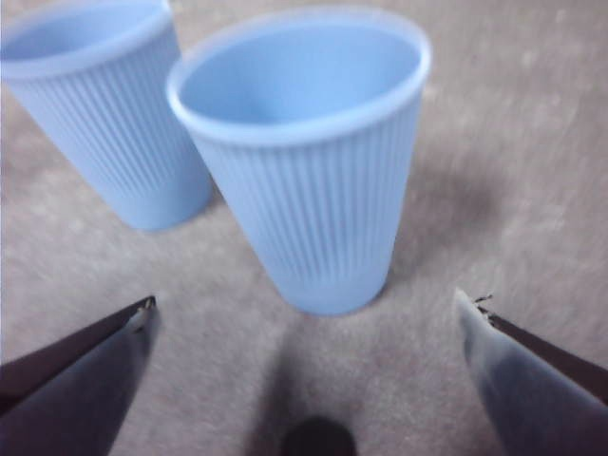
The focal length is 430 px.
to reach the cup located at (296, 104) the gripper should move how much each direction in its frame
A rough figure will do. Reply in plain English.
I'd say 0 inches to the left, 2 inches up and 3 inches forward.
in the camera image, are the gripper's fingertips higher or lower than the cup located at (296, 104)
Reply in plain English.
The gripper's fingertips are lower in the camera image.
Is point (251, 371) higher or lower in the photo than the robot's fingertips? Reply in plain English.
Point (251, 371) is lower in the photo.
